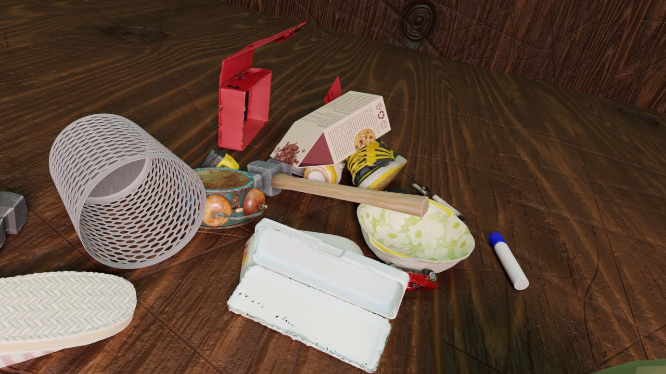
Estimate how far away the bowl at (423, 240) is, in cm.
76.8
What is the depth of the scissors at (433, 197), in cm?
91.3
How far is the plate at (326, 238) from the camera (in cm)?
68.2
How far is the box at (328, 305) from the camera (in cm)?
57.3
